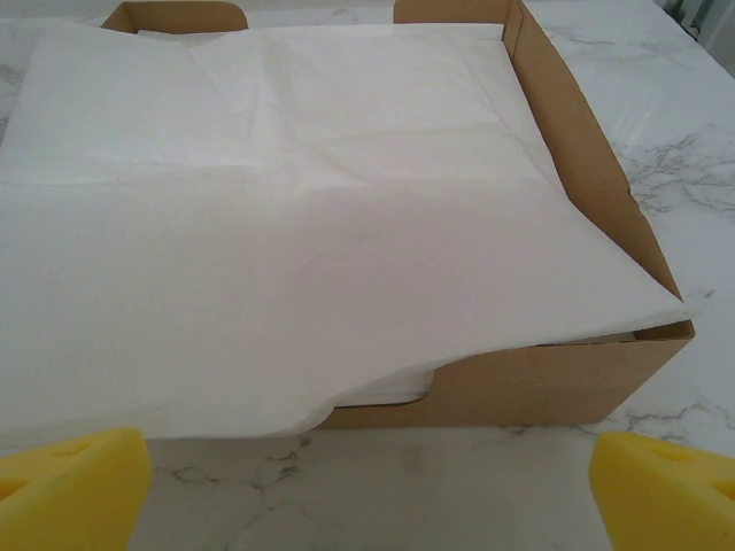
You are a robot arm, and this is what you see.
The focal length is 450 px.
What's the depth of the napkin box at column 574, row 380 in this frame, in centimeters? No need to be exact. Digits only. 12
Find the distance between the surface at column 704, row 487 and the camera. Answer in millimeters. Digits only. 67
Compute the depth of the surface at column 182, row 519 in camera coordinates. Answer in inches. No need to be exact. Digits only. 5
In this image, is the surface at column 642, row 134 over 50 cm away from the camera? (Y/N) N
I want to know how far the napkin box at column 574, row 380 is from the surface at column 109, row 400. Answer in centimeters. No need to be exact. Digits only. 12
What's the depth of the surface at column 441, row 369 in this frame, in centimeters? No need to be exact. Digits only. 11
